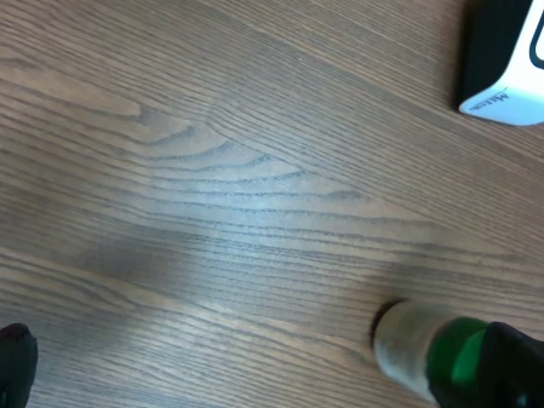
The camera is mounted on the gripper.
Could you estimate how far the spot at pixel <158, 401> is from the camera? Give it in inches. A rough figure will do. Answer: It's about 11 inches away.
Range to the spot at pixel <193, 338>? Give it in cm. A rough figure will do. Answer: The depth is 29 centimetres.
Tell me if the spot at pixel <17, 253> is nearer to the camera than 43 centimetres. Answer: yes
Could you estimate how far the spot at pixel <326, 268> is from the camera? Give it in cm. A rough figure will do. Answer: Close to 32 centimetres.
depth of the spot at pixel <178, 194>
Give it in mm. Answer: It's roughly 283 millimetres from the lens.
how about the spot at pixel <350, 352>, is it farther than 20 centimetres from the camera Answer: yes
